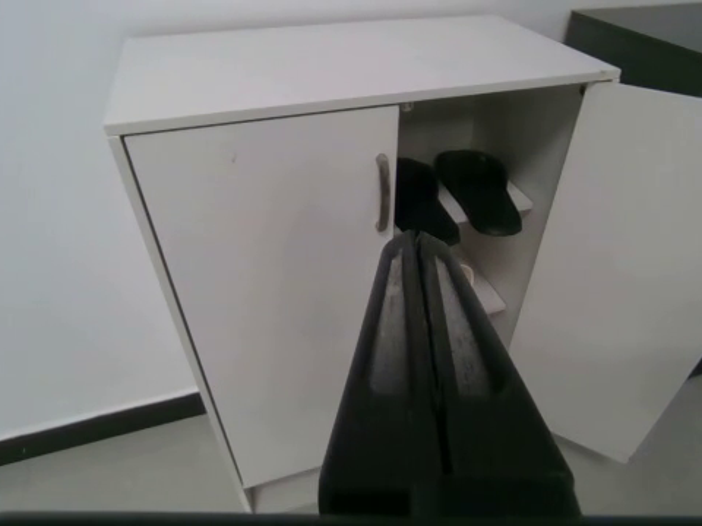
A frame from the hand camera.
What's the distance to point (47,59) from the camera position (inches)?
About 24.0 inches.
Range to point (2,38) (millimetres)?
About 586 millimetres.
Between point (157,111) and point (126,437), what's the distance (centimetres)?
About 86.2 centimetres.
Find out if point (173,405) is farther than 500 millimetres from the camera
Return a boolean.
True
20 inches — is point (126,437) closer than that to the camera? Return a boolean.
False
